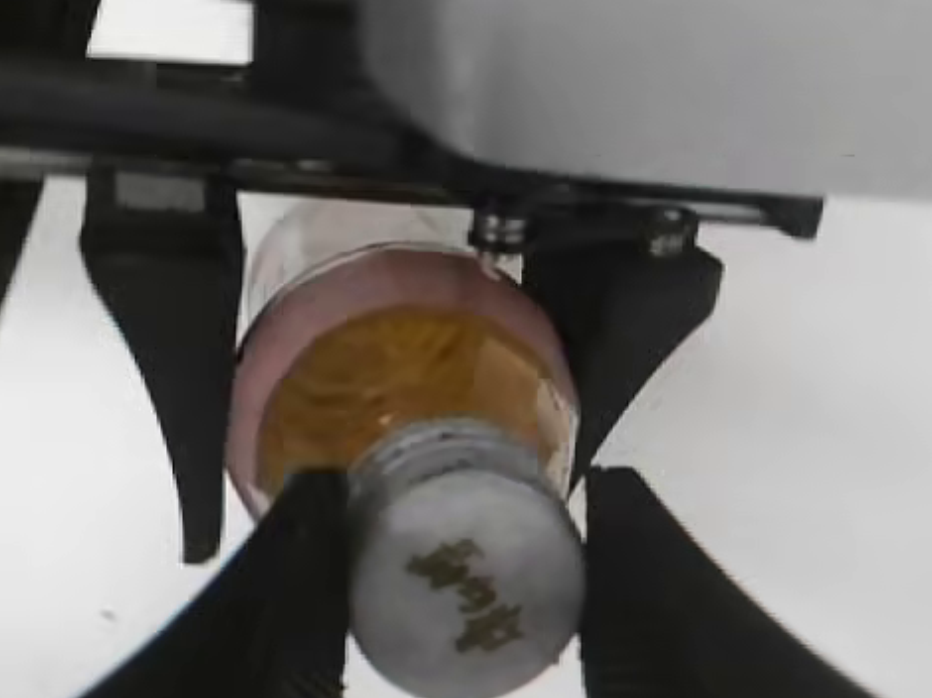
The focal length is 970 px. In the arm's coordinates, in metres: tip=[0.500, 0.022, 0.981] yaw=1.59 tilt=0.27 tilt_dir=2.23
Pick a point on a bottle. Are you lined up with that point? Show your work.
Bottle: at (377, 389)
Where the gripper would land: (469, 546)
Gap right in the picture ≈ -0.007 m
Gap up in the picture ≈ 0.011 m
Picture right, in the arm's axes = (cos(yaw), sin(yaw)) = (cos(1.59), sin(1.59)) = (-0.019, 1.000)
Picture up, in the arm's axes = (-sin(yaw), cos(yaw)) = (-1.000, -0.019)
Move = gap right × picture right + gap up × picture up = -0.007 × (-0.019, 1.000) + 0.011 × (-1.000, -0.019) = (-0.011, -0.007) m
Goal = tip + move = (0.500, 0.022) + (-0.011, -0.007) = (0.489, 0.015) m
Distance to move = √((-0.011)² + (-0.007)²) = 0.013 m
Lined up (within 0.02 m)? 0.013 < 0.02, so yes
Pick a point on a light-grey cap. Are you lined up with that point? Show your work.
Light-grey cap: at (465, 583)
Where the gripper would land: (469, 546)
Gap right in the picture ≈ -0.004 m
Gap up in the picture ≈ 0.002 m
Picture right, in the arm's axes = (cos(yaw), sin(yaw)) = (cos(1.59), sin(1.59)) = (-0.019, 1.000)
Picture up, in the arm's axes = (-sin(yaw), cos(yaw)) = (-1.000, -0.019)
Move = gap right × picture right + gap up × picture up = -0.004 × (-0.019, 1.000) + 0.002 × (-1.000, -0.019) = (-0.002, -0.004) m
Goal = tip + move = (0.500, 0.022) + (-0.002, -0.004) = (0.498, 0.018) m
Distance to move = √((-0.002)² + (-0.004)²) = 0.004 m
Lined up (within 0.02 m)? 0.004 < 0.02, so yes
